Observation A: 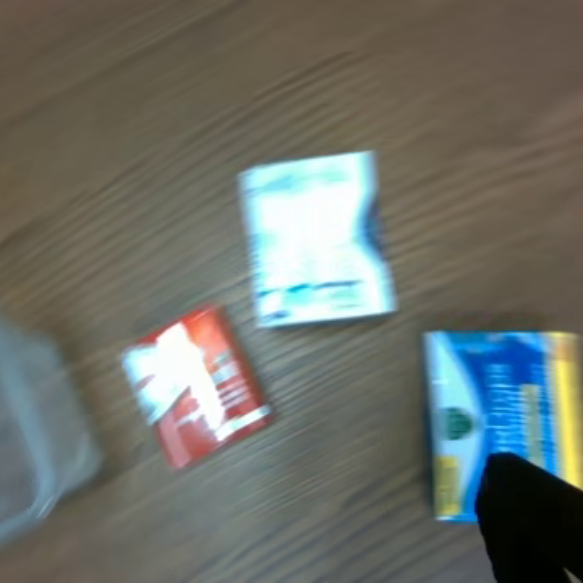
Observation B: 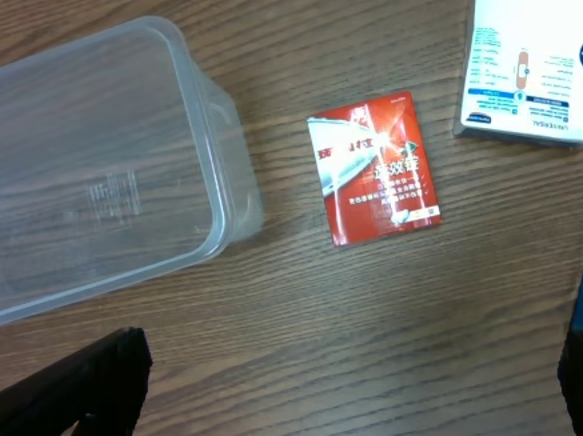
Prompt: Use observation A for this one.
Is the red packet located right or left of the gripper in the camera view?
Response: Left

